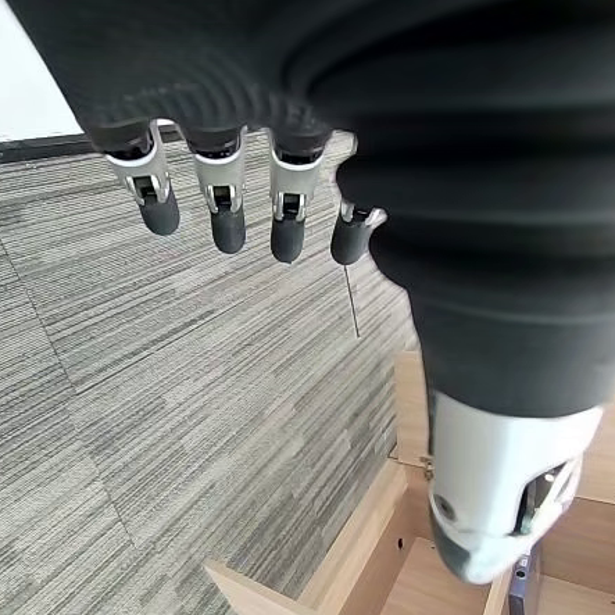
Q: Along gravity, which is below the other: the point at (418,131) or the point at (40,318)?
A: point at (40,318)
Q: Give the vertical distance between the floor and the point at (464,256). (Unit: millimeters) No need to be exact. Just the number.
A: 622
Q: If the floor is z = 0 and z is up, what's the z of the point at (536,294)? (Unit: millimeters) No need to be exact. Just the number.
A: 630
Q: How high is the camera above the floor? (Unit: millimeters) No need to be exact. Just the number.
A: 640
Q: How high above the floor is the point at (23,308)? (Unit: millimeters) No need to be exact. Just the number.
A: 0
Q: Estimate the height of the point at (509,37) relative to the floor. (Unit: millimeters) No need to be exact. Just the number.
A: 628
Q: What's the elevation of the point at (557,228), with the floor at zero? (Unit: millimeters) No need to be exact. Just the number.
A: 632
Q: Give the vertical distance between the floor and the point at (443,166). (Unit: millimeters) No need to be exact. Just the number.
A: 621
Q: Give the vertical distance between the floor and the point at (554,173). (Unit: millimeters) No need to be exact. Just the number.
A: 632
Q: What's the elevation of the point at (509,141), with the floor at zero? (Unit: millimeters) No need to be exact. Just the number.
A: 627
